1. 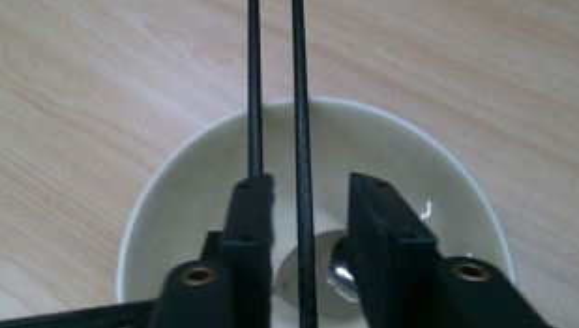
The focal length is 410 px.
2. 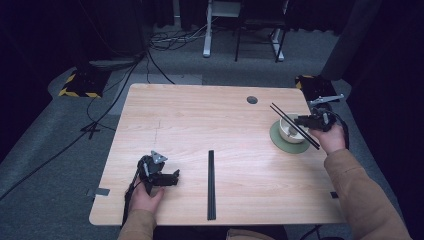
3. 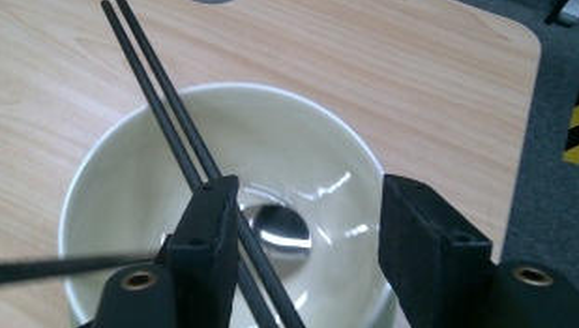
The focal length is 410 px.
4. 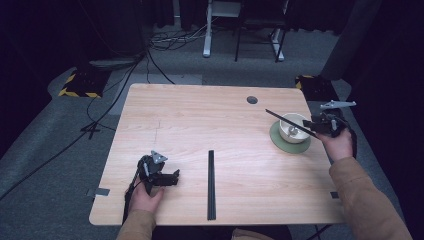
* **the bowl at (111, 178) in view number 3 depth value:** 157 mm.
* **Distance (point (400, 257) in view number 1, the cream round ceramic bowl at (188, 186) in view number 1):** 91 mm.
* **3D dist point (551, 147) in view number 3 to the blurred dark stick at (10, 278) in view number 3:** 1300 mm.
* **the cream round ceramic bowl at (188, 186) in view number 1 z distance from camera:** 146 mm.
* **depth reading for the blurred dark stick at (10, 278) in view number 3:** 112 mm.
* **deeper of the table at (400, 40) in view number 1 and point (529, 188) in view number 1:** The table at (400, 40) in view number 1.
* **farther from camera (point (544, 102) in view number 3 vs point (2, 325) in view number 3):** Point (544, 102) in view number 3.
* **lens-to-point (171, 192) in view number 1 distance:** 140 mm.
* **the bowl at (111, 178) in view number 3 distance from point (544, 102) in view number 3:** 1358 mm.
